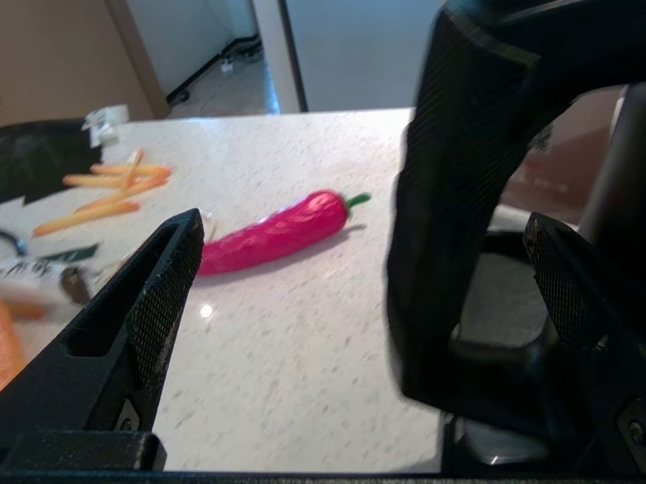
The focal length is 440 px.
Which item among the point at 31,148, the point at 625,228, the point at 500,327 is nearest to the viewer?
the point at 625,228

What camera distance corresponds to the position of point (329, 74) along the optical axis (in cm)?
168.9

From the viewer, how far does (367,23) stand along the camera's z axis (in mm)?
1522

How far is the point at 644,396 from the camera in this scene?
0.075 meters

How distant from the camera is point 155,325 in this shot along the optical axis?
0.091m

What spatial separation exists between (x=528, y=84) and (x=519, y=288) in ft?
0.645

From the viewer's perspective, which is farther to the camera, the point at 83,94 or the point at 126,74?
the point at 126,74

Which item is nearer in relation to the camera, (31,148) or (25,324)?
(25,324)

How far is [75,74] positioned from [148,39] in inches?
32.31

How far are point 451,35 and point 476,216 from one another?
0.120ft

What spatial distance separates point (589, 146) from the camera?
0.241 meters

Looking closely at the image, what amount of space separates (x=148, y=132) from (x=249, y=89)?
2.574 meters

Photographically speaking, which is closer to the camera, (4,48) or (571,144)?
(571,144)

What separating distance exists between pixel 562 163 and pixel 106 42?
8.778ft

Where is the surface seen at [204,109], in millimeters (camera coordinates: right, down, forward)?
(-752, -846, 2797)

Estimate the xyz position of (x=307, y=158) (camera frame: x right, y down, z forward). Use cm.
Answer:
(-1.5, -8.0, 42.1)

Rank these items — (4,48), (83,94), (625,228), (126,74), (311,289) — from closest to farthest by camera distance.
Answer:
(625,228) → (311,289) → (4,48) → (83,94) → (126,74)

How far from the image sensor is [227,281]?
0.301 m

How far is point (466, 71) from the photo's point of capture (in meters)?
0.079

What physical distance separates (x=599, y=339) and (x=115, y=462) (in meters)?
0.090

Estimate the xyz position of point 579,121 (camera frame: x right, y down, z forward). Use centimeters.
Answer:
(14.2, -6.7, 23.8)

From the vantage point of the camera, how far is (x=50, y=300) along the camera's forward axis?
0.953 feet

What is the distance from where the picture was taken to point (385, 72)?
1.621 meters
